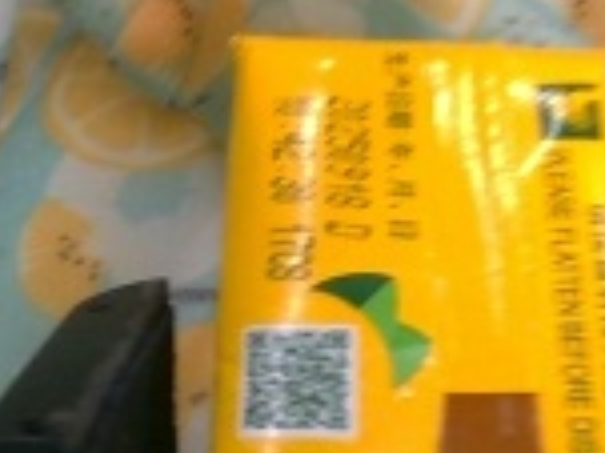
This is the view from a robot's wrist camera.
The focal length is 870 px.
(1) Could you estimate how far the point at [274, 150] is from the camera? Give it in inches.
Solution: 3.1 inches
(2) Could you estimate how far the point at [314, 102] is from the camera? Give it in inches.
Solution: 3.2 inches
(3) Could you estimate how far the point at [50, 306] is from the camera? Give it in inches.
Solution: 7.3 inches
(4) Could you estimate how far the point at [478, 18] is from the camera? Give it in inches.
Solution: 5.7 inches
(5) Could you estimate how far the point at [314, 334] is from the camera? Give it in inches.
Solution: 2.8 inches
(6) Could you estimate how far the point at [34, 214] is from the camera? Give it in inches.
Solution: 7.7 inches
